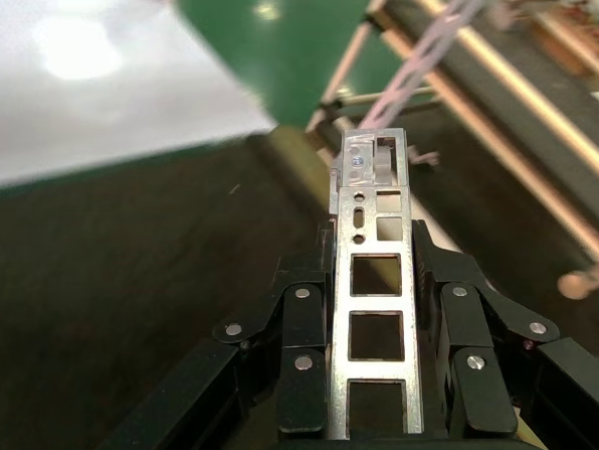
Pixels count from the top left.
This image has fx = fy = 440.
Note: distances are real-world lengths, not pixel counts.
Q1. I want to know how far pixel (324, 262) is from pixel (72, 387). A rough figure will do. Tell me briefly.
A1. Best guess: 22 centimetres.

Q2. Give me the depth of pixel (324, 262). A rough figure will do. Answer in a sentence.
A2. I'd estimate 14 centimetres.

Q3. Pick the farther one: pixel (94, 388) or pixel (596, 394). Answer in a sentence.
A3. Pixel (94, 388) is farther.

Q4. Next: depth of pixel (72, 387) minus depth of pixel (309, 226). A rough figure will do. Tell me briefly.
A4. -14 centimetres.

